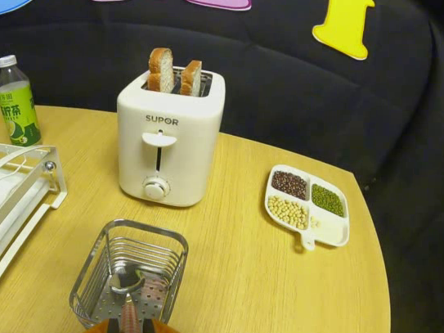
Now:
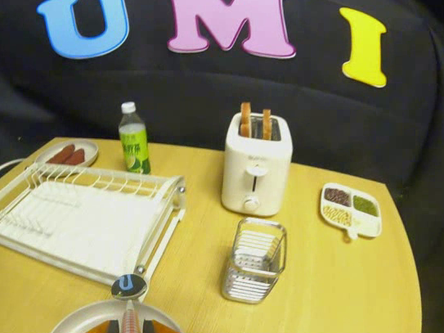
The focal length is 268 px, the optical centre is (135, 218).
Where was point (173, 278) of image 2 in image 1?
[20, 298]
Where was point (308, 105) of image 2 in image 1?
[263, 68]
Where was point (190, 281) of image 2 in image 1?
[41, 304]
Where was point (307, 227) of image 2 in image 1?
[243, 227]
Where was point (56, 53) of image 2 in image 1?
out of view
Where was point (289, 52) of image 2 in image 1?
[243, 5]
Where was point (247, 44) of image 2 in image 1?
out of view
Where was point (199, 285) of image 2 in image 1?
[52, 314]
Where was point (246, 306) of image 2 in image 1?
out of view
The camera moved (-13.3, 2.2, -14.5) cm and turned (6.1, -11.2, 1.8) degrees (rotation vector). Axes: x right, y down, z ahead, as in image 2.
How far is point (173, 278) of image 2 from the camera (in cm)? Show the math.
Match in image 1: (20, 298)
Lens distortion: too large to triangulate
Depth ≈ 41.8 cm
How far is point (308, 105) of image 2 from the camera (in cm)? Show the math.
Match in image 1: (263, 68)
Lens distortion: too large to triangulate
Depth ≈ 58.1 cm
